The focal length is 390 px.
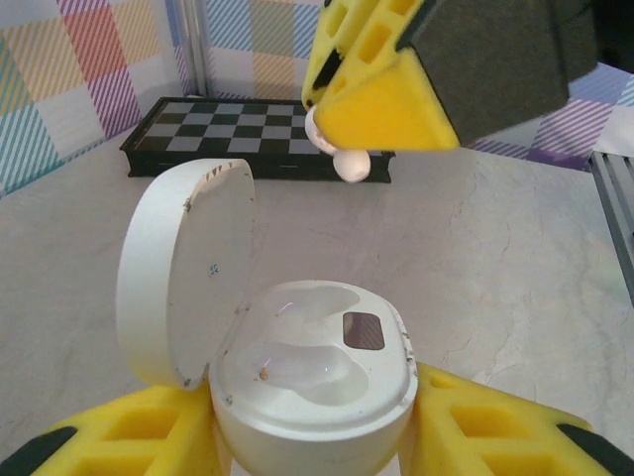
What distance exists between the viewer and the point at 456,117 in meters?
0.100

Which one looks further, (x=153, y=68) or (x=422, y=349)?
(x=153, y=68)

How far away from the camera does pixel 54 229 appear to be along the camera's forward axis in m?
0.437

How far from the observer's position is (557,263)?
416mm

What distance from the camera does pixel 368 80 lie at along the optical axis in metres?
0.097

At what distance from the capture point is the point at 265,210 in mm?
473

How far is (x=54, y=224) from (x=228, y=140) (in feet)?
0.761

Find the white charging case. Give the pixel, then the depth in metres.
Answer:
(318, 372), 0.069 metres

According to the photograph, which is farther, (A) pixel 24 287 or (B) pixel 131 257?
(A) pixel 24 287

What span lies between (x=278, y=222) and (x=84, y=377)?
24.5 cm

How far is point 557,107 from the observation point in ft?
0.345

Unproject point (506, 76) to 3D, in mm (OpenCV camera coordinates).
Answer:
(49, -40, 96)

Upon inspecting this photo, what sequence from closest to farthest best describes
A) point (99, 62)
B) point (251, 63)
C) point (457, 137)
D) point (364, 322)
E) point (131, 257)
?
1. point (131, 257)
2. point (364, 322)
3. point (457, 137)
4. point (99, 62)
5. point (251, 63)

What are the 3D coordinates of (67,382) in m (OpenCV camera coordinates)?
(-0.188, 0.110, 0.297)

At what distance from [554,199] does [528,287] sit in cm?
19.0

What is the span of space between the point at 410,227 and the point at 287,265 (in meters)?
0.156

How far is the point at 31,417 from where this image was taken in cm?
27.5

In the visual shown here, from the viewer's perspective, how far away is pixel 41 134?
532mm
